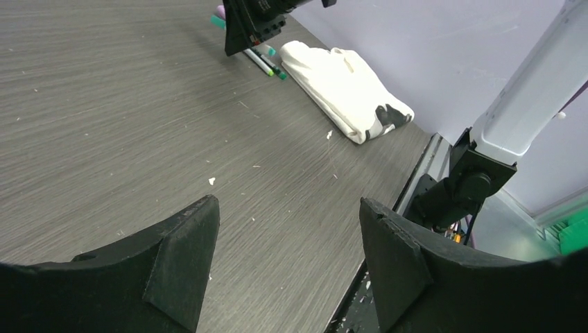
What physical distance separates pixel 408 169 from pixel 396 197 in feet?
0.318

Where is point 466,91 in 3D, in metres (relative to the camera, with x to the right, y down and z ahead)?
(0.373, -0.167, 0.644)

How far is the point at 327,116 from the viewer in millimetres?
529

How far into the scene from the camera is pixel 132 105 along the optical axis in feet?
1.133

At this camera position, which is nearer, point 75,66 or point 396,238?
point 396,238

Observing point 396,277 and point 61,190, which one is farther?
point 61,190

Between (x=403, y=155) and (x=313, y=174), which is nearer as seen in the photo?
(x=313, y=174)

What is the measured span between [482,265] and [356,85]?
1.919ft

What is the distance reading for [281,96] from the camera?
1.640 feet

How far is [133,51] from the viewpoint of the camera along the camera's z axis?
400 mm

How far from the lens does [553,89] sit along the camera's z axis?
12.00 inches

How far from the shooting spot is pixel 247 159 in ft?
1.241

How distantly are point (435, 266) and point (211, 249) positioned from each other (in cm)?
9.6

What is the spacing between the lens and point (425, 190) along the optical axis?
0.511 meters

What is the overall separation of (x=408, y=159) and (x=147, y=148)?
0.455 metres

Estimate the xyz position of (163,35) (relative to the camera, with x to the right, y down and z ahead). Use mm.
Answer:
(-197, -203, 452)

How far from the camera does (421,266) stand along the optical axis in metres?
0.078

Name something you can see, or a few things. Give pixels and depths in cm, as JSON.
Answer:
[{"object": "folded white cloth", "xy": [343, 87], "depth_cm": 56.5}]
